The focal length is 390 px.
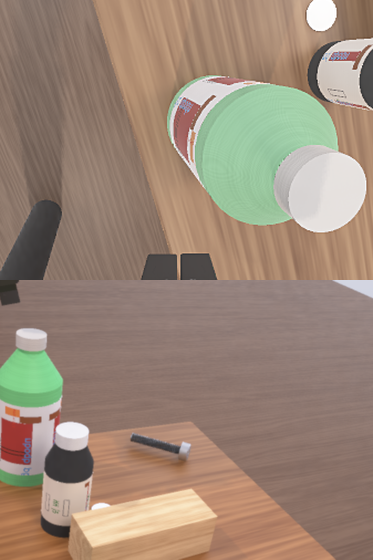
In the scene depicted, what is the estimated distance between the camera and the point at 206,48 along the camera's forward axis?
0.28 meters

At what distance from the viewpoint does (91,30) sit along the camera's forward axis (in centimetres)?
108.5

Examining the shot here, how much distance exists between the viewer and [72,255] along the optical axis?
1203mm

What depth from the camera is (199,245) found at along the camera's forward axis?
1.035 feet

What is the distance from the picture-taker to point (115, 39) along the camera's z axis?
0.27 m

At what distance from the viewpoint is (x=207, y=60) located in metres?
0.29

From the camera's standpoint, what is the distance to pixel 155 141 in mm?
291

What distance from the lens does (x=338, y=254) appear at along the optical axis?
0.34 metres

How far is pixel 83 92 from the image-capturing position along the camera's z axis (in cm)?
111.3
